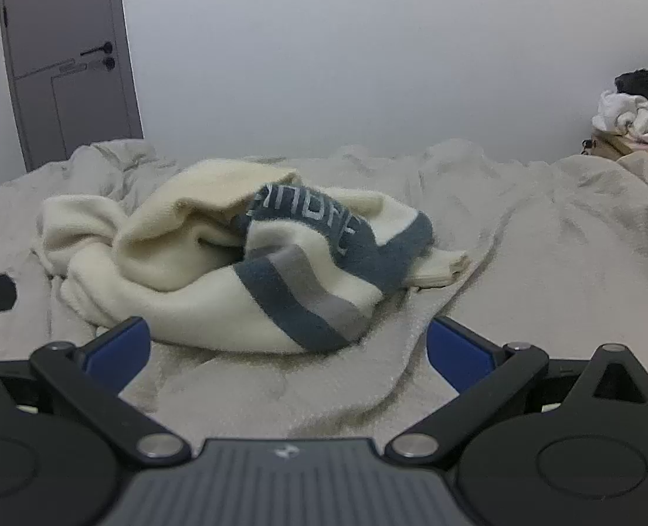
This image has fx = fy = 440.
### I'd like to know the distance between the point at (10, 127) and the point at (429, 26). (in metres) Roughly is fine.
2.14

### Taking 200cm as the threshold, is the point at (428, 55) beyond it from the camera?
Nope.

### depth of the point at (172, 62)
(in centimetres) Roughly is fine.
143

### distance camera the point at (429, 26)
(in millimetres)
1097

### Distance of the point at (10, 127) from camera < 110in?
Yep.

